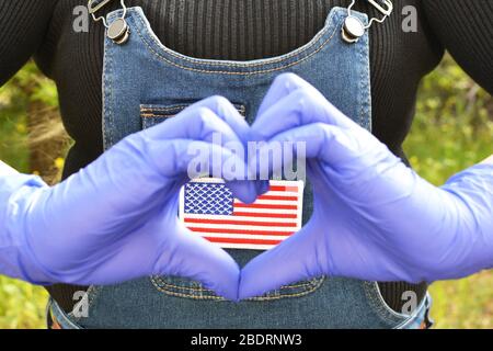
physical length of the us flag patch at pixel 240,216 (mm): 91
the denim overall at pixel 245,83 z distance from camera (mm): 772
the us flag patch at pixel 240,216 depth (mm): 816
